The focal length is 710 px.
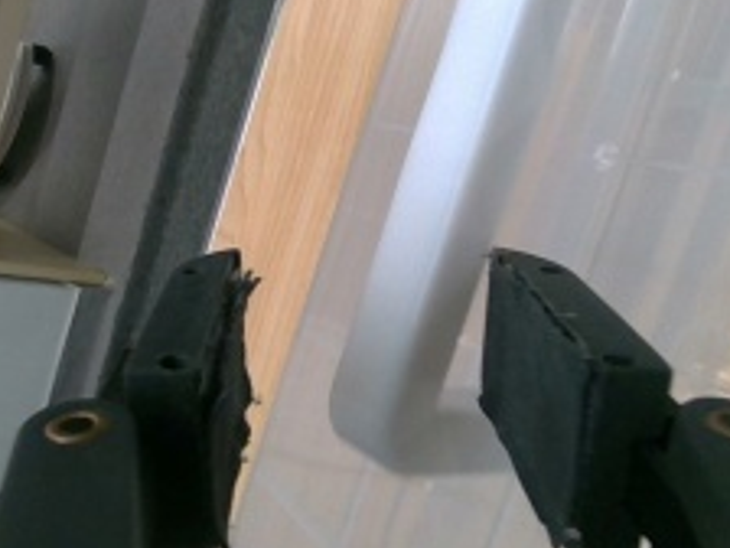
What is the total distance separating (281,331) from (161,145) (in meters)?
1.128

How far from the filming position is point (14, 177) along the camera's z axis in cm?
179.4

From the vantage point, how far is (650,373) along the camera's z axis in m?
0.079

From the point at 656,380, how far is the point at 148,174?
1501mm

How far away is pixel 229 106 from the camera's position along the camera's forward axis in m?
1.365

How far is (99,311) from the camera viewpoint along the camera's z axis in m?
1.492

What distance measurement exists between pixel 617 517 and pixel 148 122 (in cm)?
154.1

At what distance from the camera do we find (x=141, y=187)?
148.8cm

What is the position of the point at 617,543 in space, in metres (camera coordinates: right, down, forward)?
(0.029, 0.031, 0.085)

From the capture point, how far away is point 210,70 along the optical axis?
1403 mm

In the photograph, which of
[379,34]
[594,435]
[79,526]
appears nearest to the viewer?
[79,526]

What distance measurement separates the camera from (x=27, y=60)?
1.717 meters

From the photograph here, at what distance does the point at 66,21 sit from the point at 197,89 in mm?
582

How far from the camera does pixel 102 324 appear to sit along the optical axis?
149.9 centimetres

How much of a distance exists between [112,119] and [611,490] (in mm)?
1656

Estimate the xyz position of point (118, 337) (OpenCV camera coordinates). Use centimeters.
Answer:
(-53.1, 13.7, 147.8)

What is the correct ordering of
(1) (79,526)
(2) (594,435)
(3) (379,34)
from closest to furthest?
(1) (79,526)
(2) (594,435)
(3) (379,34)

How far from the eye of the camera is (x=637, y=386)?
7.9cm

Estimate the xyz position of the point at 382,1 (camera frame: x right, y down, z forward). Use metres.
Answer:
(0.010, -0.168, 0.436)

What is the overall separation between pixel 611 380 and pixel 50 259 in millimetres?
1592

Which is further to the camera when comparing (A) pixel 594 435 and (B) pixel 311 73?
(B) pixel 311 73

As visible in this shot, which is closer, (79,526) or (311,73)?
(79,526)
